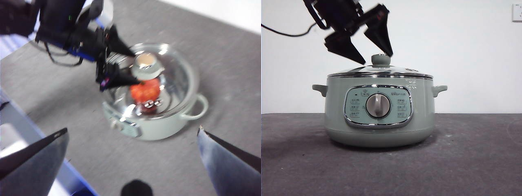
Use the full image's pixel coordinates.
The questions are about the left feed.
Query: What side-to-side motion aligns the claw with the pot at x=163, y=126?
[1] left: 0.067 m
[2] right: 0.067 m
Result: 2
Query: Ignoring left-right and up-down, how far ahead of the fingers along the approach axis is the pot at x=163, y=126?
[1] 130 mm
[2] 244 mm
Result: 2
